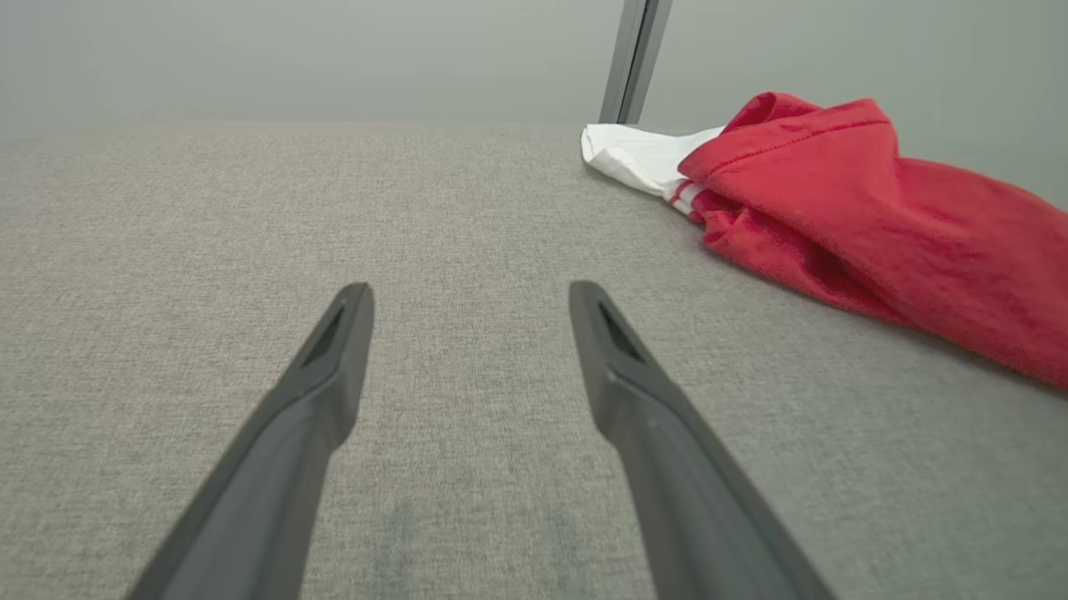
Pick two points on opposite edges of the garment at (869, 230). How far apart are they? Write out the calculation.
Actual span ≈ 7.7 cm
Endpoints: (837, 307), (901, 157)
Span in the image = √((901 − 837)² + (307 − 157)²) = 163 px
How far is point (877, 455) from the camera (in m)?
0.17
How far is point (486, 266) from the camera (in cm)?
24.0
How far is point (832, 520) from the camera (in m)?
0.16
